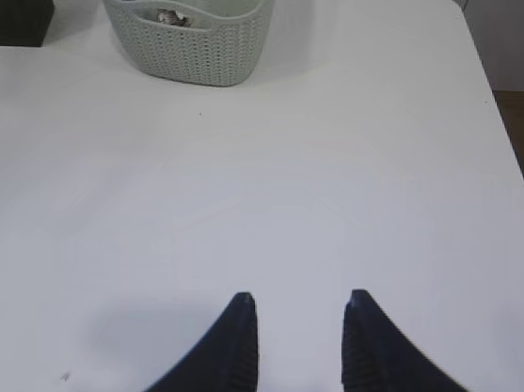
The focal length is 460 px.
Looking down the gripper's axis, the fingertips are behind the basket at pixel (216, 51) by 35.3 centimetres.
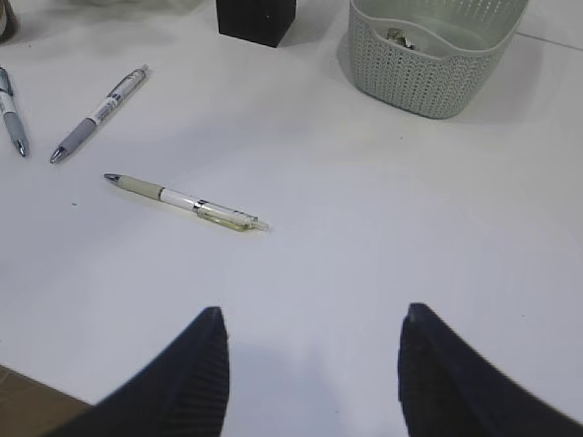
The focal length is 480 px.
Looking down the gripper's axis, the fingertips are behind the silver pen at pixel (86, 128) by 34.7 centimetres.
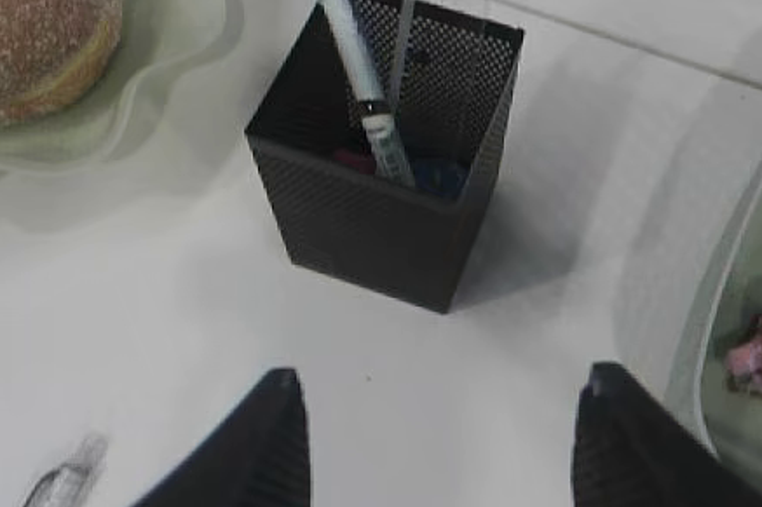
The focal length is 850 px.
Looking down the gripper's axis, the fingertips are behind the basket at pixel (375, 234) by 17.1 centimetres.
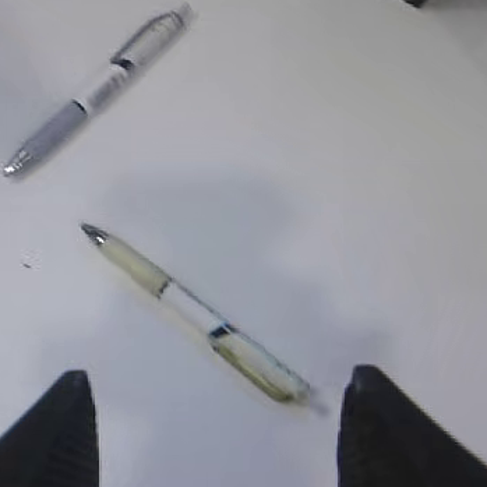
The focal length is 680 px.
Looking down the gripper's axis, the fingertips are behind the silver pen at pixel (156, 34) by 31.5 centimetres.
